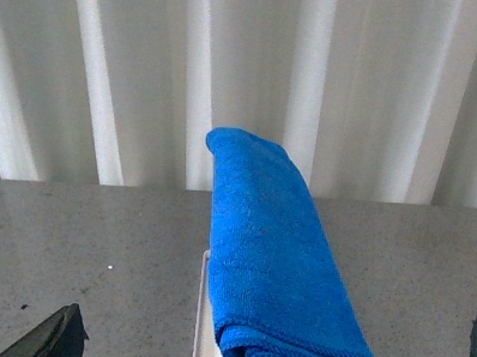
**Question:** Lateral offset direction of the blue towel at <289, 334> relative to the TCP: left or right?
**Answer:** My answer: right.

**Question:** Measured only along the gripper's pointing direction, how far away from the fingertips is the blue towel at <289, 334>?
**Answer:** Still 15cm.

